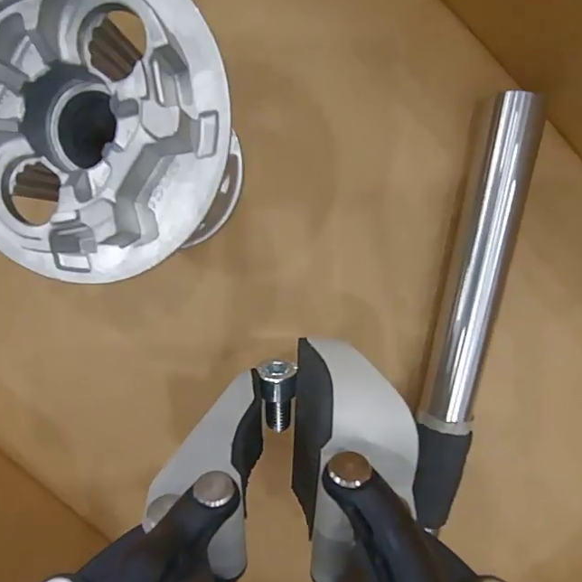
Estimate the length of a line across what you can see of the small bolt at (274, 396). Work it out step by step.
True size: about 1.9 cm
Endpoints: (274, 360), (274, 431)
Size in pixels = 431 - 360 = 71 px
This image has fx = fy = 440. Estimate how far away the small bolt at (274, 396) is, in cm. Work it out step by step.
Depth = focal length * true size / size in pixels = 440 * 1.9 / 71 = 11.8 cm
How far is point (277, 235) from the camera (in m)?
0.131
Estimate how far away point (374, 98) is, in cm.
11.8
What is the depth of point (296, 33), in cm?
11.4
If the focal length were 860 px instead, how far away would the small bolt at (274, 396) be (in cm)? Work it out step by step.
Depth = focal length * true size / size in pixels = 860 * 1.9 / 71 = 23.0 cm
